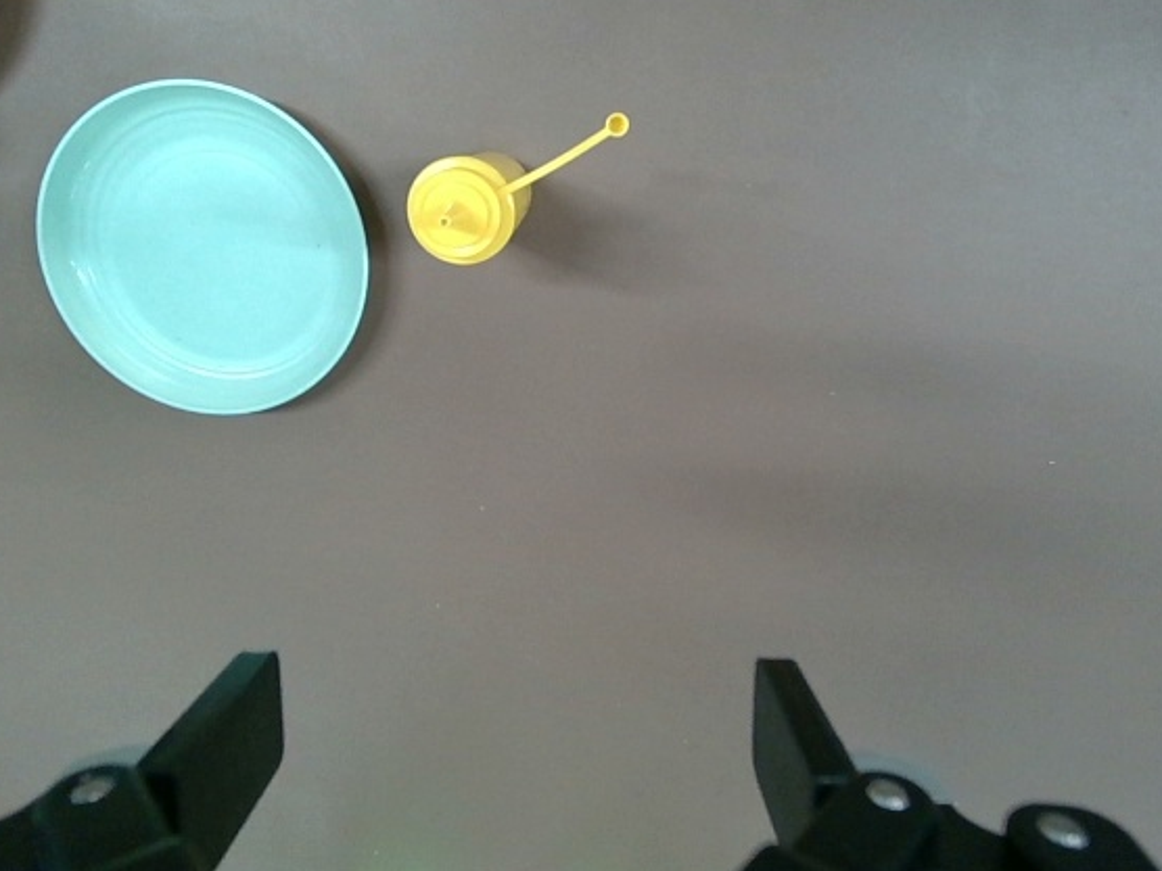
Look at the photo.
Operator: On the image's horizontal axis, does the yellow squeeze bottle at 469,201 fall left or right of the plate at 203,247?
Robot: right
Operator: Is the plate at 203,247 wider than what fits between fingers that open to 4 inches? (Y/N)
Robot: Y.
